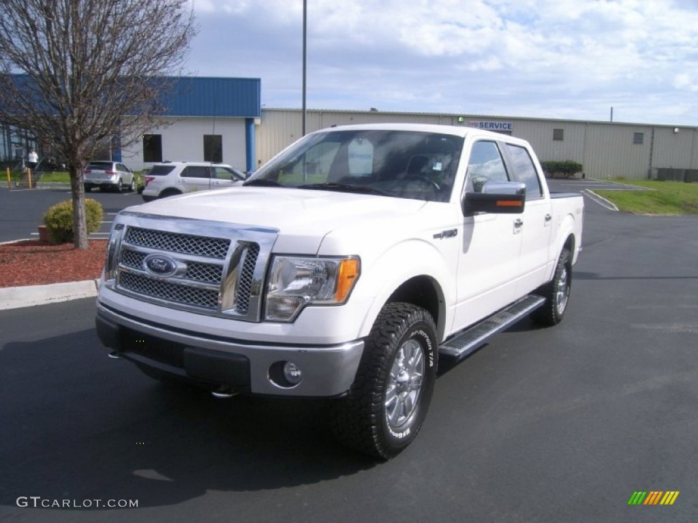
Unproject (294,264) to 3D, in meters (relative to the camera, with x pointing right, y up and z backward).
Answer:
(-0.27, -0.02, -3.04)

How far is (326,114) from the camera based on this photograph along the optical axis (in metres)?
41.1

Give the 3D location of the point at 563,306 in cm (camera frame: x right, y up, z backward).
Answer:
(249, -52, -709)

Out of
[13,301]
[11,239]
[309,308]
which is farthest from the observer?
[11,239]

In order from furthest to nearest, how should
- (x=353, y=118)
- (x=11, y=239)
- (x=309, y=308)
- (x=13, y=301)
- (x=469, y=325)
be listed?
(x=353, y=118), (x=11, y=239), (x=13, y=301), (x=469, y=325), (x=309, y=308)

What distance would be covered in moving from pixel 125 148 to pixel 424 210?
7.13m

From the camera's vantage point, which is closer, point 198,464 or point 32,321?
point 198,464

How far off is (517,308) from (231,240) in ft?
10.7

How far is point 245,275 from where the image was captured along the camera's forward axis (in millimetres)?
3098

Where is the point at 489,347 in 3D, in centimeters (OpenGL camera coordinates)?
(138, -85, -600)

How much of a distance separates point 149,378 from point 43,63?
212 inches

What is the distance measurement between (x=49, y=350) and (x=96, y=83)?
14.4 ft

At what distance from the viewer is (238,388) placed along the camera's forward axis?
10.2ft

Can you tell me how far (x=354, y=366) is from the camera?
311cm

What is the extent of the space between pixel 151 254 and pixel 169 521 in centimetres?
141

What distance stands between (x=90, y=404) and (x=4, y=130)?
6192 mm

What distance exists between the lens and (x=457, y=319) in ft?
14.0

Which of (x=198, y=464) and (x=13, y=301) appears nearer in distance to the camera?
(x=198, y=464)

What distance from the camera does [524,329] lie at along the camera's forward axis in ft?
22.1

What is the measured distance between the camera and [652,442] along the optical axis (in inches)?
156

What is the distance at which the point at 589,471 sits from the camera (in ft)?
11.7

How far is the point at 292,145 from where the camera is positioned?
17.5 ft

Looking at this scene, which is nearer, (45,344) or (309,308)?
(309,308)
